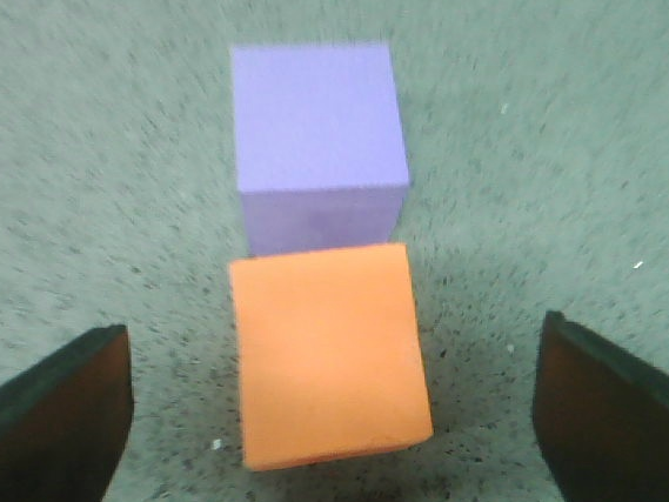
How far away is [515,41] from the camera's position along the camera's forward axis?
0.30 metres

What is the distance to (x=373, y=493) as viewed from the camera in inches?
8.64

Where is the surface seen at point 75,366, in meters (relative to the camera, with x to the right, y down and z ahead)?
(-0.036, 0.016, 0.082)

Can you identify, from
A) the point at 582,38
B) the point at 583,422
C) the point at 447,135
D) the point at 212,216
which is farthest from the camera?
the point at 582,38

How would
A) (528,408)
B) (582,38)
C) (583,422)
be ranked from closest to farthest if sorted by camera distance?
1. (583,422)
2. (528,408)
3. (582,38)

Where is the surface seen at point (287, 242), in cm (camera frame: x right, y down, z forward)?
(-2.0, -0.3, 24.1)

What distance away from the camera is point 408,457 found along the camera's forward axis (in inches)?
8.85

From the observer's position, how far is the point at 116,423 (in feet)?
0.31

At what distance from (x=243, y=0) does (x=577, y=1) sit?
0.18m

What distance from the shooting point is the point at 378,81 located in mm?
215

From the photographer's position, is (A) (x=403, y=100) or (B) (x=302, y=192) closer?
(B) (x=302, y=192)

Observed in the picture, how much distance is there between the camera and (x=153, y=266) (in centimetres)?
24.7

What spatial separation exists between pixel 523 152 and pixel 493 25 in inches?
3.08

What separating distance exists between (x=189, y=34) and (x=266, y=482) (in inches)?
8.52

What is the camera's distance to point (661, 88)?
0.980ft

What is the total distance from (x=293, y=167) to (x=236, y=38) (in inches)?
5.06

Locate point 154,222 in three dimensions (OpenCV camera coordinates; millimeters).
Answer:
(-79, -13, 254)

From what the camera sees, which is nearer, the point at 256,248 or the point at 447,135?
the point at 256,248

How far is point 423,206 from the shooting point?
0.870 feet

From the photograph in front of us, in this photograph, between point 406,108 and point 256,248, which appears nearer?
point 256,248

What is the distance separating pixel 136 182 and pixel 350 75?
0.11 m

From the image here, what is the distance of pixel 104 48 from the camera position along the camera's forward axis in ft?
0.94
